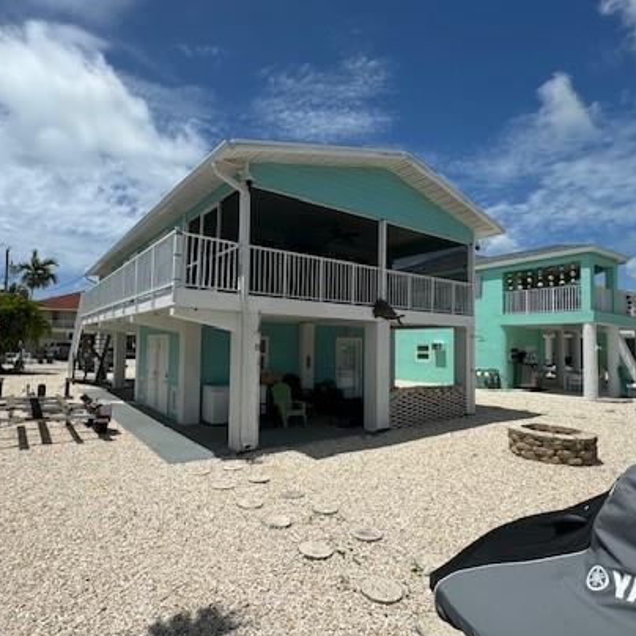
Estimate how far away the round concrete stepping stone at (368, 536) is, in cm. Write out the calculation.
Opposite edges: (351, 535), (383, 535)
Actual size ≈ 36.7 cm
Apparent size = 383 - 351 = 32 px
Focal length ≈ 470 px
Distance from the camera = focal length * actual size / apparent size = 470 * 36.7 / 32 = 539.0 cm
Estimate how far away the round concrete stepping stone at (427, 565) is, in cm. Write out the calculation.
Opposite edges: (413, 561), (444, 561)
Actual size ≈ 31.8 cm
Apparent size = 444 - 413 = 31 px
Distance from the camera = focal length * actual size / apparent size = 470 * 31.8 / 31 = 482.1 cm
